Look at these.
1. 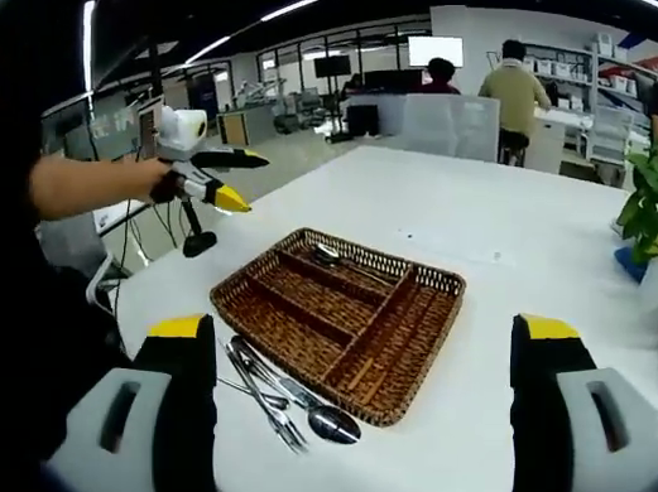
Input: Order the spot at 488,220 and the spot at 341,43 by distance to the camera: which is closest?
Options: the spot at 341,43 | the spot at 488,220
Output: the spot at 488,220
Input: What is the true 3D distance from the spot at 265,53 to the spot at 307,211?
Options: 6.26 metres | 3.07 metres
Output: 6.26 metres
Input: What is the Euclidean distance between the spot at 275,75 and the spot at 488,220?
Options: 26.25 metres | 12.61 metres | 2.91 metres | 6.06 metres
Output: 6.06 metres
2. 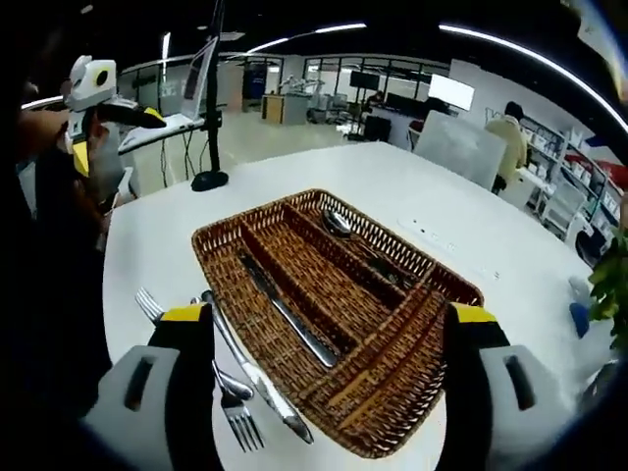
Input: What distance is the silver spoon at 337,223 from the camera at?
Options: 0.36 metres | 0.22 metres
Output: 0.36 metres
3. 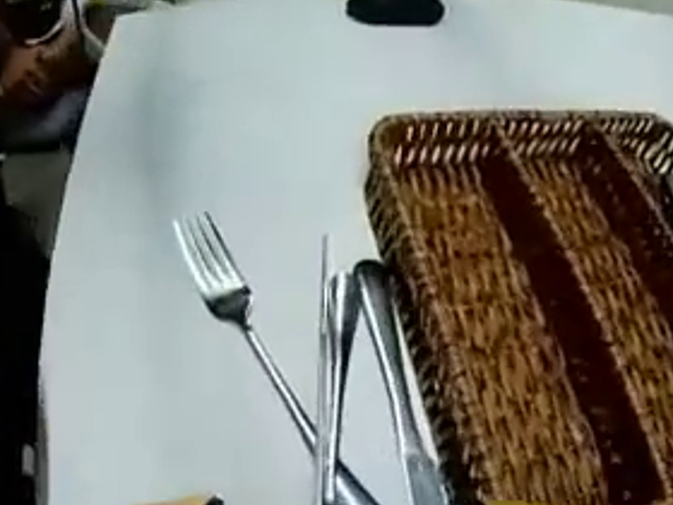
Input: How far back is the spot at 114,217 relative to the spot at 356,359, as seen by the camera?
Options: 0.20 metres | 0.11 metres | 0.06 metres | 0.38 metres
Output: 0.06 metres
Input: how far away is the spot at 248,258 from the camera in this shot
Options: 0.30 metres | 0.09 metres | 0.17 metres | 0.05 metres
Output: 0.30 metres
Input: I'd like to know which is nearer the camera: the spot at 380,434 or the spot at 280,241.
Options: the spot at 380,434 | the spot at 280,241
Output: the spot at 380,434
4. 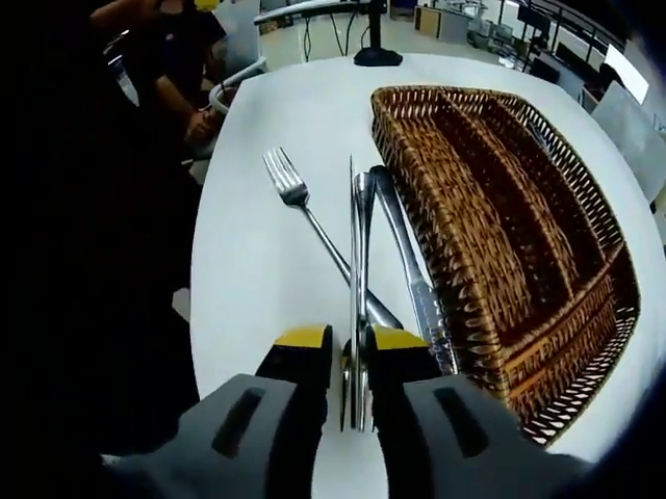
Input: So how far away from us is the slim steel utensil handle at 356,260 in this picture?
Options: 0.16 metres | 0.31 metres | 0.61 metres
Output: 0.16 metres
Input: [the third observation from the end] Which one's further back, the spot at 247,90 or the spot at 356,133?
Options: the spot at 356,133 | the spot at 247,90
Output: the spot at 247,90
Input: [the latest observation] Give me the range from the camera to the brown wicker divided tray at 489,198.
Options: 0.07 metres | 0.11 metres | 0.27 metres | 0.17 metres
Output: 0.17 metres
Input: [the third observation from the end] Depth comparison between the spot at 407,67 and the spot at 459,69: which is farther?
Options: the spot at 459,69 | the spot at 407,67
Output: the spot at 407,67
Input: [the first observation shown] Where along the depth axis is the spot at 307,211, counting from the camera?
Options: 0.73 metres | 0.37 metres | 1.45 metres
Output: 0.73 metres
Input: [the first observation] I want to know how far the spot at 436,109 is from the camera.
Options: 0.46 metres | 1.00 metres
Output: 1.00 metres
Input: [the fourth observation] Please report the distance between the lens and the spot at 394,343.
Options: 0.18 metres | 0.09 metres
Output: 0.09 metres
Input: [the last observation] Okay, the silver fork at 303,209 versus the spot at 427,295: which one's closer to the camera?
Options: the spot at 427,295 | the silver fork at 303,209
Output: the spot at 427,295
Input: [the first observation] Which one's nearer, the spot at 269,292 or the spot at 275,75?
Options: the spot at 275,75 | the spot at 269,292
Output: the spot at 269,292
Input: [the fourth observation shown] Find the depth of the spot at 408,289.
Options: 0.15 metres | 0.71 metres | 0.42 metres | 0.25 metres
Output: 0.15 metres
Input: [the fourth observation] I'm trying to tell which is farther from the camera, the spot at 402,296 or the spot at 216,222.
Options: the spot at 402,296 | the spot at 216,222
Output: the spot at 216,222
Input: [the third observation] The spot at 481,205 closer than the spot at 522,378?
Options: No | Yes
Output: No
